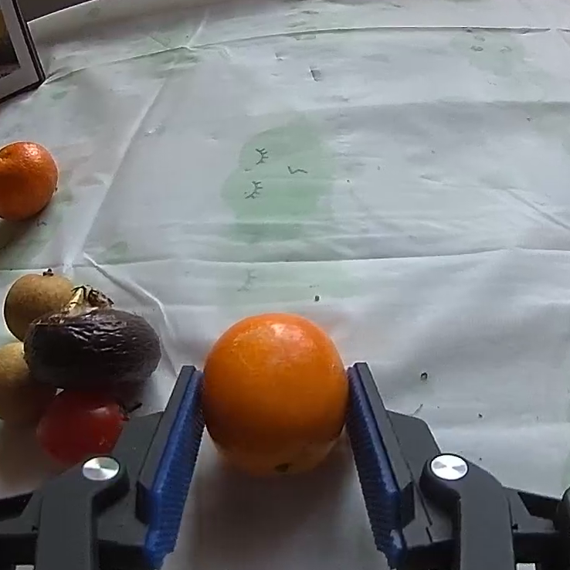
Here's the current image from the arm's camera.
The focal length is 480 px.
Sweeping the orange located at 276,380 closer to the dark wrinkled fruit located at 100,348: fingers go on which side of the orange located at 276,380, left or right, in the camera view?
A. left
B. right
B.
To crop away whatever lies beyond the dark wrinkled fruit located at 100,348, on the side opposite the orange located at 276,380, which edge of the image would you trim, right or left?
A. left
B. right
A.
